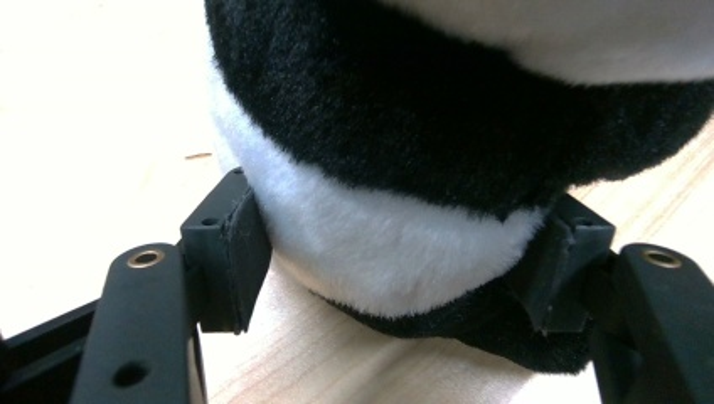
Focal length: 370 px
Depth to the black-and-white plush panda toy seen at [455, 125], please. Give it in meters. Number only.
0.074

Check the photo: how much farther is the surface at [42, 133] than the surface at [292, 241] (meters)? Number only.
0.099

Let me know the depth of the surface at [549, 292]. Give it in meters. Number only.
0.079

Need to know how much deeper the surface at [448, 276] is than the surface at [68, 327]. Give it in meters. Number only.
0.027

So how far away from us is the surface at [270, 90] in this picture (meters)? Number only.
0.081

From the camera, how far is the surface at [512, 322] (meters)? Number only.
0.102

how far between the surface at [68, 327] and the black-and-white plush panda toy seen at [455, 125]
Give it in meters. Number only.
0.082

